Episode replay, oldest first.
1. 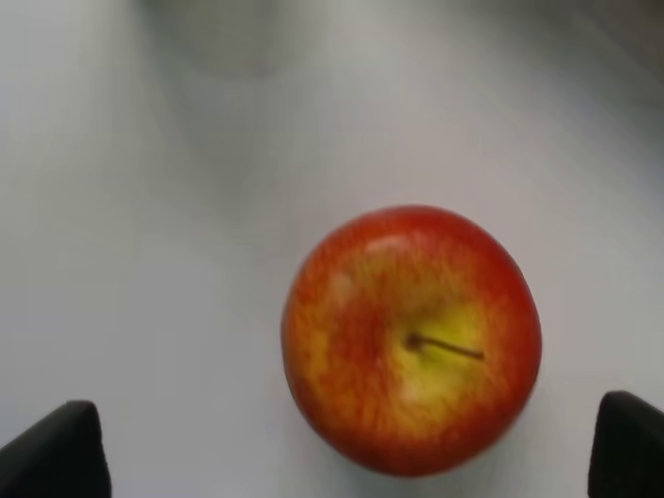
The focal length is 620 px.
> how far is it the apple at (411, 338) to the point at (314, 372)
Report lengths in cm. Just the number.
2.9
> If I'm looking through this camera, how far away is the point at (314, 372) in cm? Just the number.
17.0
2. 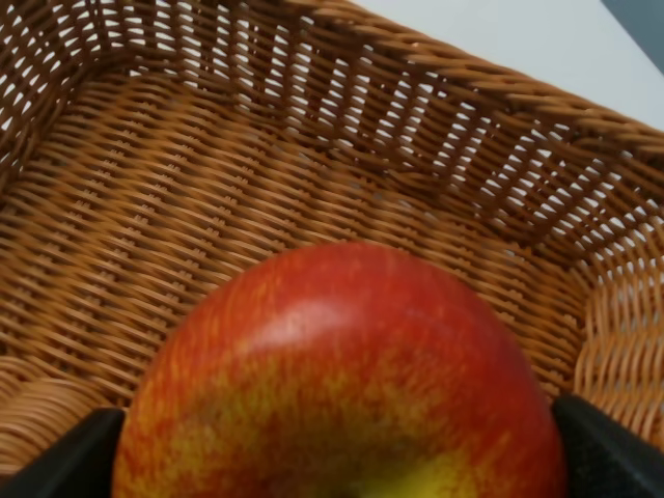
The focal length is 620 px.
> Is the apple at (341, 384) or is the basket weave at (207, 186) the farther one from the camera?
basket weave
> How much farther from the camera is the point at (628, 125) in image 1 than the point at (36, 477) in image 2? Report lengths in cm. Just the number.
14.7
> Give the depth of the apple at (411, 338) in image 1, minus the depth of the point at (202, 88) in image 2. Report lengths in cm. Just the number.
-9.5
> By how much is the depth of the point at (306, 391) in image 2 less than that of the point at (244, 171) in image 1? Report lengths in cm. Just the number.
15.3
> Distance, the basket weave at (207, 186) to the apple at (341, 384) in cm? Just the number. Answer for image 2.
18.0
